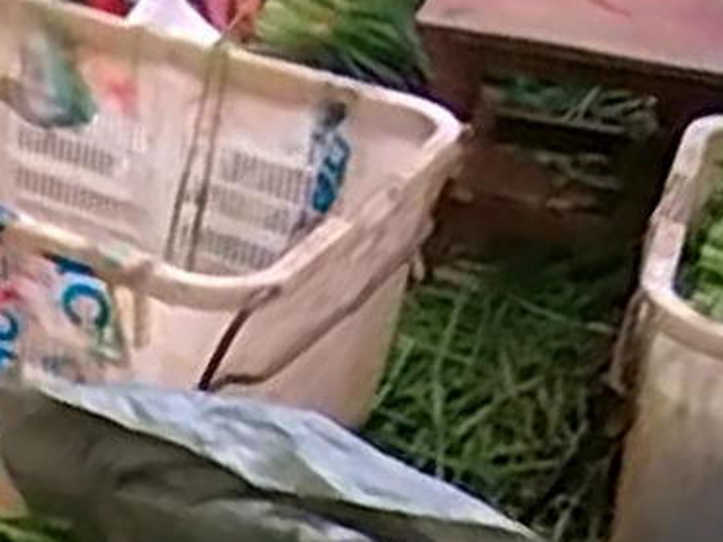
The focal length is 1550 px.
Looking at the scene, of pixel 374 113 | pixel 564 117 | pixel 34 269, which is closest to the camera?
pixel 34 269

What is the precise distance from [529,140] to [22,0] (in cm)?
104.8

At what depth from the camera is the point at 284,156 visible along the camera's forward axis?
1.738 m

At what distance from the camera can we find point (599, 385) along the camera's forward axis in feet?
5.853

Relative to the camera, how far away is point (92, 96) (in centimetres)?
180.0

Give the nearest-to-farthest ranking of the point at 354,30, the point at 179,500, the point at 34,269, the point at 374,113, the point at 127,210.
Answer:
the point at 179,500 → the point at 34,269 → the point at 374,113 → the point at 127,210 → the point at 354,30

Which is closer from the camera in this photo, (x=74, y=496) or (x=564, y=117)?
(x=74, y=496)

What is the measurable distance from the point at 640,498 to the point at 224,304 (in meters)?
0.435

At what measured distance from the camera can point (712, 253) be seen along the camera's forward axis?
5.347ft

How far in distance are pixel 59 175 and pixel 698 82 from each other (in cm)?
76.9

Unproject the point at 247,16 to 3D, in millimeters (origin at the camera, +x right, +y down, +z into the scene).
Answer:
(-212, -474, 2893)

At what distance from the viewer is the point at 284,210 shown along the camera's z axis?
1.784m

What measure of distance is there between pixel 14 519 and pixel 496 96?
6.107 ft

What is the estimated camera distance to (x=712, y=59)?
6.734 feet

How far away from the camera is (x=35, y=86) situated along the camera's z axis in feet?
5.902

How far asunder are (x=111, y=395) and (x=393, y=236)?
0.702 meters

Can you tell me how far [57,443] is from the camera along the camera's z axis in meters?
0.881

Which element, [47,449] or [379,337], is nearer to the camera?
[47,449]

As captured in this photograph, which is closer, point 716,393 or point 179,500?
point 179,500

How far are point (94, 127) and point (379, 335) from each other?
438mm

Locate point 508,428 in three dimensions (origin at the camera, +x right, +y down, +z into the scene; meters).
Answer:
(0.166, 0.180, 1.787)

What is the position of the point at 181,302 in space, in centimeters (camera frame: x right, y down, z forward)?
(-14.4, 2.5, 123.4)

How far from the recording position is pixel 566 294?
6.494ft
